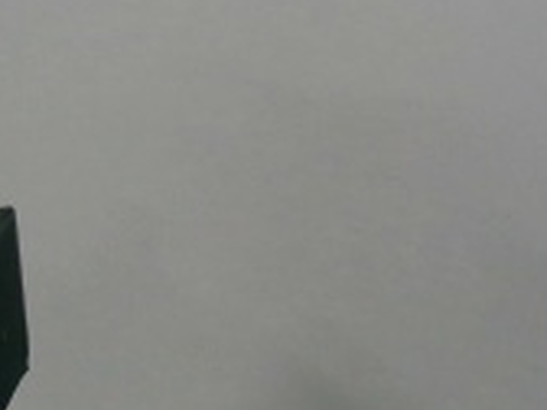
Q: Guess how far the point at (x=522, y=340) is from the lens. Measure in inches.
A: about 6.2 in
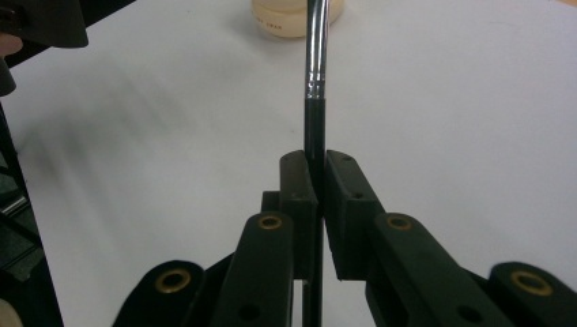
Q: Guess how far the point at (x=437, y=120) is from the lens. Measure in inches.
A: about 9.4 in
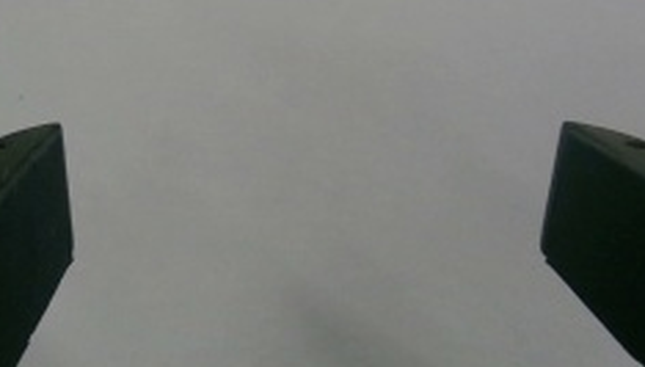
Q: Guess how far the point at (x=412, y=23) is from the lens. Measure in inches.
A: about 8.2 in
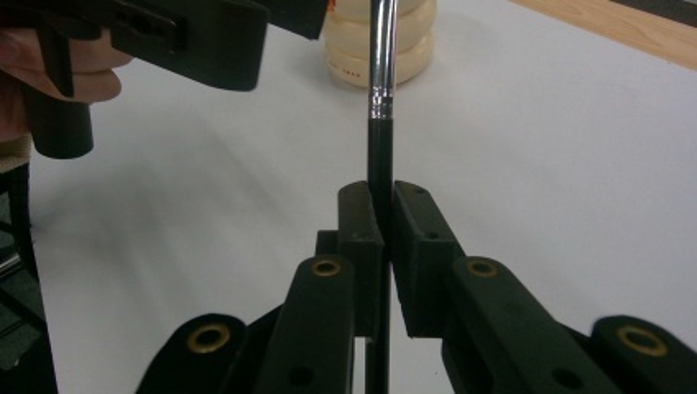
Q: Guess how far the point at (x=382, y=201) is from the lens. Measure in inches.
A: about 3.6 in
